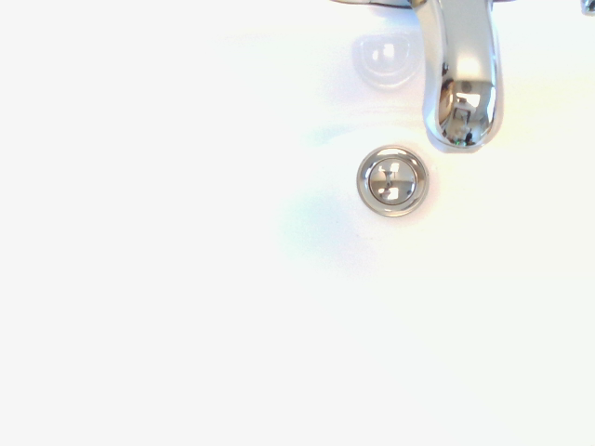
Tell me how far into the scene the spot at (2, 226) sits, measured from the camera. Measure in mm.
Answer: approximately 475 mm
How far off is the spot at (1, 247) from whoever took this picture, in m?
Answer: approximately 0.474 m
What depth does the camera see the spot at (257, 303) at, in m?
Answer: approximately 0.463 m
